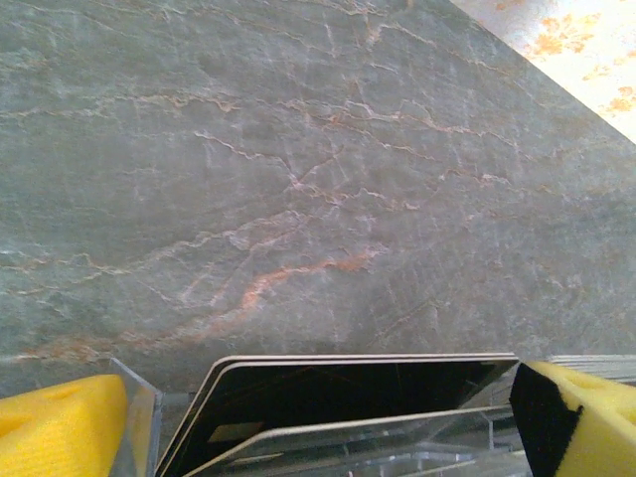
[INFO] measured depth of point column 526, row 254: 32.0 cm
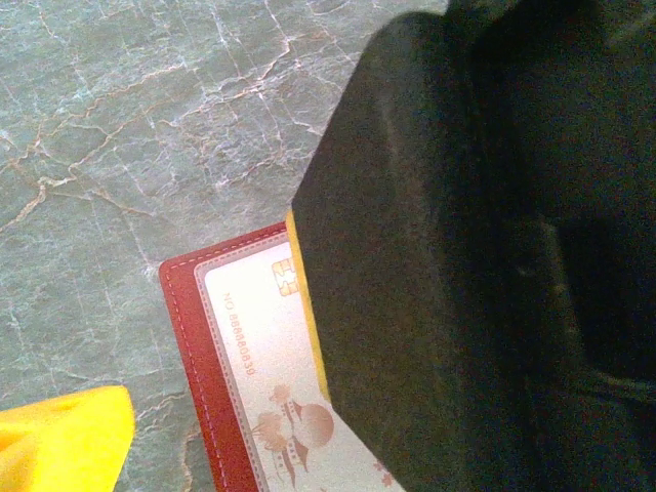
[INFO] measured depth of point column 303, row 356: 12.6 cm
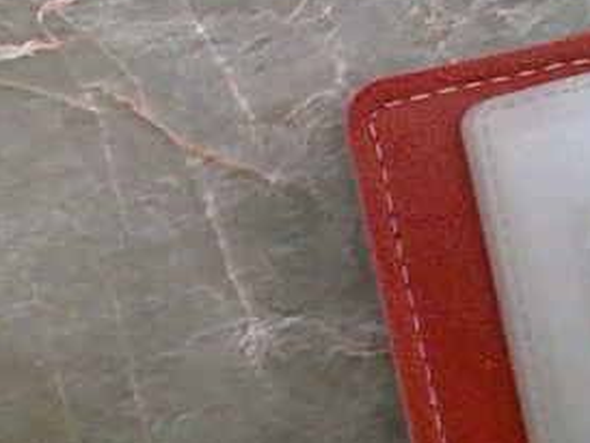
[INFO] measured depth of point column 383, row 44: 10.8 cm
